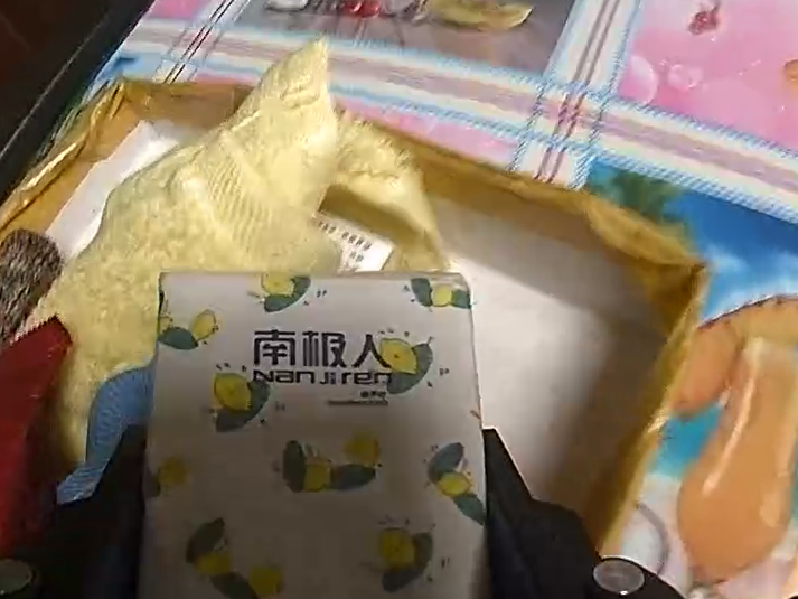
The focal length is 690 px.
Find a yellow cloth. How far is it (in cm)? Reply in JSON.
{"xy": [226, 202], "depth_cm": 13.5}
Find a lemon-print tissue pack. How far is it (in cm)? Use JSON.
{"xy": [313, 586], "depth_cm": 9.0}
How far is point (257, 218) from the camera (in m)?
0.133
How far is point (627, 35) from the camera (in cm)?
19.4
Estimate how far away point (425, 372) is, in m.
0.108
